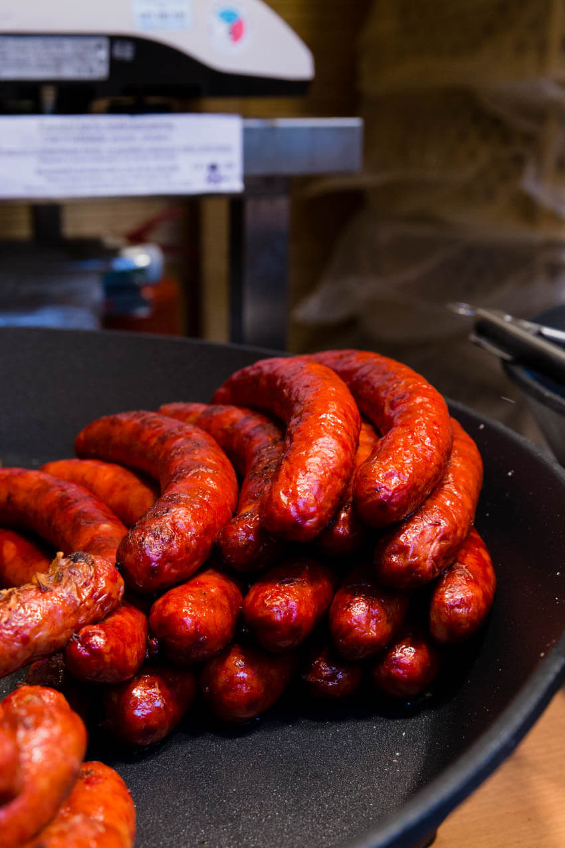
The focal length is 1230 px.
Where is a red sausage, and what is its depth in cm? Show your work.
Location: (303, 440)
Endpoints: (286, 358), (317, 533)
Size in the image = √((317 - 286)² + (533 - 358)²) = 178 px
Real size ≈ 8.5 cm
Depth = focal length × real size / size in the image = 1230 × 8.5 / 178 = 58.7 cm
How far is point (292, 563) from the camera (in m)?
0.588
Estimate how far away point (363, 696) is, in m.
0.607
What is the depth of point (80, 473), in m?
0.701
